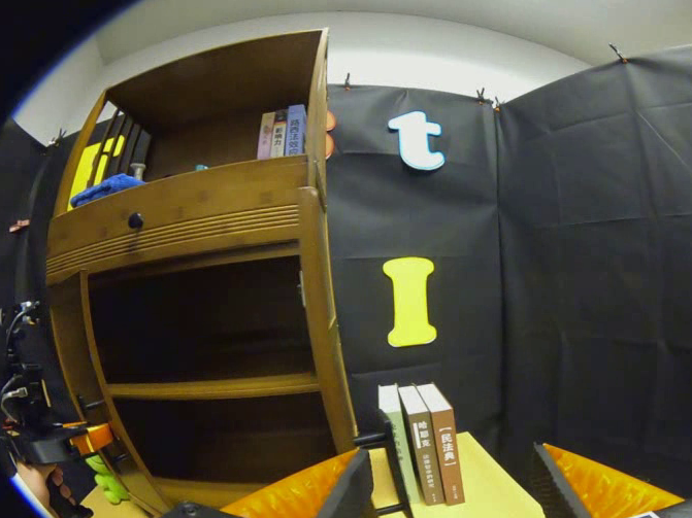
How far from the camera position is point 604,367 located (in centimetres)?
65.0

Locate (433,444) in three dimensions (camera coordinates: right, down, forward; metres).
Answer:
(0.141, 0.384, 0.498)

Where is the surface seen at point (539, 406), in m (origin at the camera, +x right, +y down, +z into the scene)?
(0.638, 0.569, 0.869)

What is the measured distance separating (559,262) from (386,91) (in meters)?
0.98

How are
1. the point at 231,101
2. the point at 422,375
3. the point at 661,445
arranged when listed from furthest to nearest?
the point at 422,375
the point at 231,101
the point at 661,445

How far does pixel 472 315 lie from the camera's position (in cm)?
107.7

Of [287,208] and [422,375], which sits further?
[422,375]

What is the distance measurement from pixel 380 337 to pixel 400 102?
99.7cm

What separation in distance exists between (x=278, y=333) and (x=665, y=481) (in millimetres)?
1168

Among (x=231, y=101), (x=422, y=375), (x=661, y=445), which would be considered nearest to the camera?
(x=661, y=445)

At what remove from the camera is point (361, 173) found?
1.09m

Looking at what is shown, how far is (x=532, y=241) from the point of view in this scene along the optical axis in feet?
3.21

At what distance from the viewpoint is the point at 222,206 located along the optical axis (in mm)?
470

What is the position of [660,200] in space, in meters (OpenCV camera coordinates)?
(0.741, -0.211, 0.527)

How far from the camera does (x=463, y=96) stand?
1.21 metres

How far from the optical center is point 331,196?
3.483 feet

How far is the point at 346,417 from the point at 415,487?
1.801 ft

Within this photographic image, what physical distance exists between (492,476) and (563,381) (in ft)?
1.50

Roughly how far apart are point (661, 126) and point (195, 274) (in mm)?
1321

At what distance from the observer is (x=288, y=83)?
768mm

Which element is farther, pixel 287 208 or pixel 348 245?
pixel 348 245

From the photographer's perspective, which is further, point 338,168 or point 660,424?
point 338,168

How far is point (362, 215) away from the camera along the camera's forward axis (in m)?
1.07
